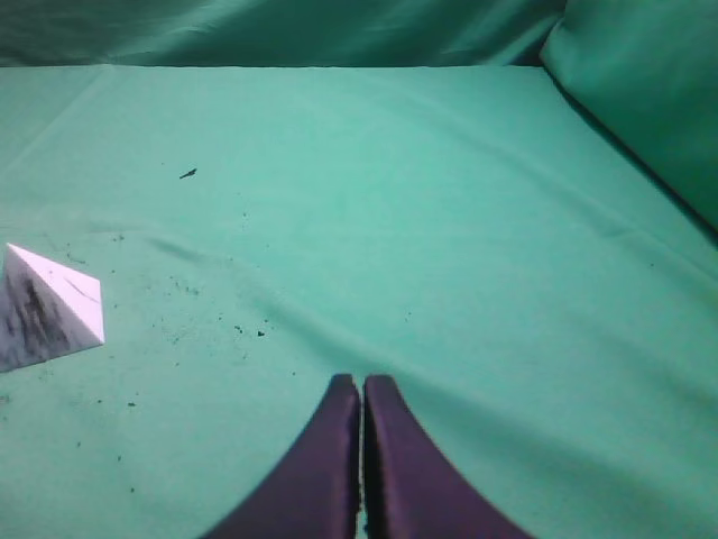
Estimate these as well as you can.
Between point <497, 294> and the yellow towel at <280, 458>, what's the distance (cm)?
yellow towel not found
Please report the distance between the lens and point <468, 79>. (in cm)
59.9 cm
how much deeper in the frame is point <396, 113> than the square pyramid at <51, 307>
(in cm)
24.1 cm
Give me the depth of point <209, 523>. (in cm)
22.0 cm
